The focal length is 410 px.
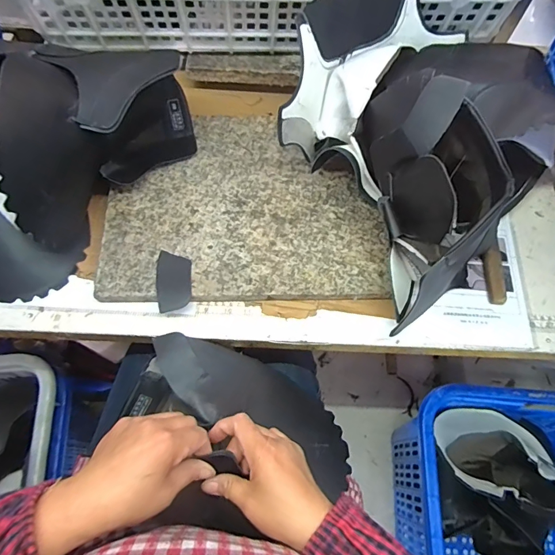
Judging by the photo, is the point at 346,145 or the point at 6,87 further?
the point at 346,145

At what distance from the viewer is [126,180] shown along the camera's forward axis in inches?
22.12

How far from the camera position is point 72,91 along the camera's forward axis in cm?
47.4

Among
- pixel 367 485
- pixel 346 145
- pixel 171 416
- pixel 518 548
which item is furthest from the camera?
pixel 367 485

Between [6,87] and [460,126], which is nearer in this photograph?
[6,87]

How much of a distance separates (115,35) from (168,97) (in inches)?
5.41

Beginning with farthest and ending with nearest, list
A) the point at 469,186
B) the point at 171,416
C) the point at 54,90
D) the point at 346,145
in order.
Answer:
the point at 346,145
the point at 469,186
the point at 54,90
the point at 171,416

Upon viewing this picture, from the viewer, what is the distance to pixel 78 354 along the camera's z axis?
104.5 cm

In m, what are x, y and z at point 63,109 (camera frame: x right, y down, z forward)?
(-0.244, -0.192, 0.465)

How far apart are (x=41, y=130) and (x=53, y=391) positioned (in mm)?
532

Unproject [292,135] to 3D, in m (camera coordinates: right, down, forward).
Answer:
(0.019, -0.180, 0.515)

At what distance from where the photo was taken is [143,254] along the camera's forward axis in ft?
1.749

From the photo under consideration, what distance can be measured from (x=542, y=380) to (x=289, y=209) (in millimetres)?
1153

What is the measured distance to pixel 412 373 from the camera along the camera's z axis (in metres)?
1.279

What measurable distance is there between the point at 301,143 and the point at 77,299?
0.360 meters

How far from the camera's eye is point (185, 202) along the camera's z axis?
56.7cm

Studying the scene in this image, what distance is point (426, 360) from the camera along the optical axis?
1.272m

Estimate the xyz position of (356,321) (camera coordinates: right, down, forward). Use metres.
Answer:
(0.104, 0.058, 0.536)

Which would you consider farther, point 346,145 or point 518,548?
point 518,548

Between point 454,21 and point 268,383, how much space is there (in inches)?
23.31

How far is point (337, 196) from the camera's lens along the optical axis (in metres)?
0.581

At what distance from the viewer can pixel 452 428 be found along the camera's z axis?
93.1cm

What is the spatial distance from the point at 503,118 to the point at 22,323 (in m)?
0.658
